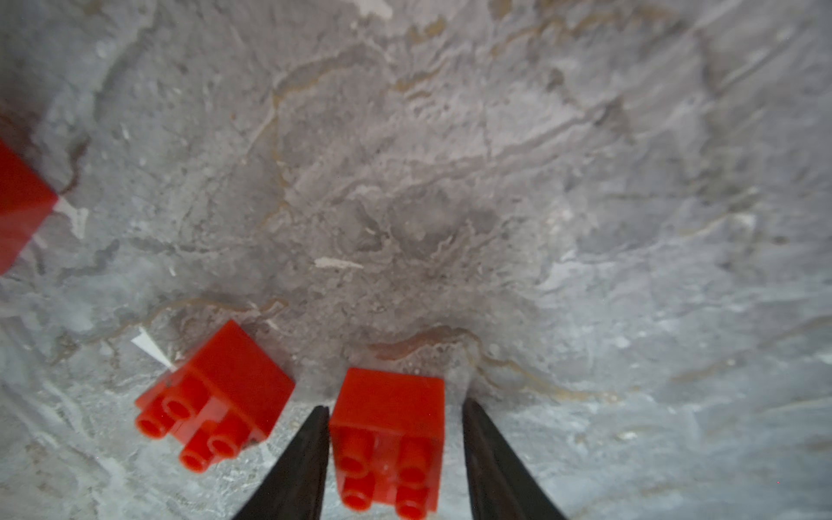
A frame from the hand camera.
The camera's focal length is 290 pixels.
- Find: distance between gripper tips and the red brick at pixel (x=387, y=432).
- Around 1.9 centimeters
